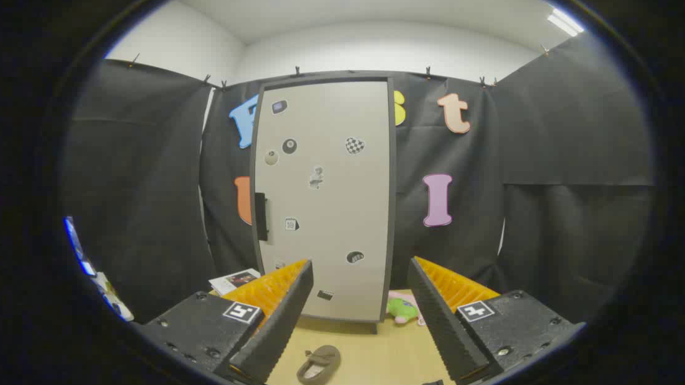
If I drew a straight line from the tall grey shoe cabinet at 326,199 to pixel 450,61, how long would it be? 1388 mm.
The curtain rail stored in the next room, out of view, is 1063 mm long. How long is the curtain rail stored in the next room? 1063 mm
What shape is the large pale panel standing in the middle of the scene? It is a tall rectangle.
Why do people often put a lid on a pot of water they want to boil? The lid traps heat so the water boils sooner.
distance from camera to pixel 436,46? 938 mm.
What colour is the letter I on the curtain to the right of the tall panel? Light purple
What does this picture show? A fisheye view past two gripper fingers shows a tall pale panel with stickers, dark curtains with colourful letters, and a shoe on a light wooden surface.
